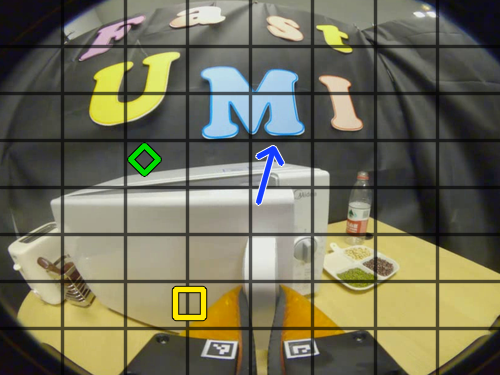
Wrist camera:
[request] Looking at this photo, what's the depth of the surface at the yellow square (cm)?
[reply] approximately 15.4 centimeters
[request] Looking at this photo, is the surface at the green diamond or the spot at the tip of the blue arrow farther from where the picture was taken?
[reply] the spot at the tip of the blue arrow
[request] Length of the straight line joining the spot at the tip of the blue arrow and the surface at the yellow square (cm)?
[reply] approximately 61.1 centimeters
